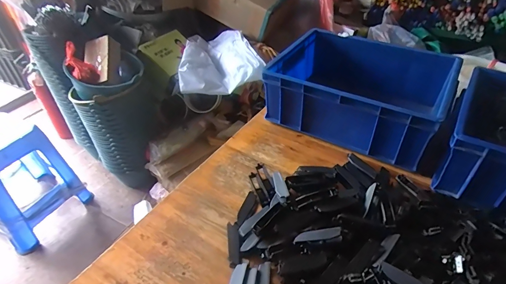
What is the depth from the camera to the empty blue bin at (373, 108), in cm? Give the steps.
Opposite edges: (275, 57), (445, 118)
Physical size parallel to the image plane: about 39.3 cm
Size in the image = sqrt((445 - 275)^2 + (118 - 57)^2) = 181 px
Focal length: about 320 px
Distance = focal length * physical size / size in the image = 320 * 39.3 / 181 = 69.5 cm
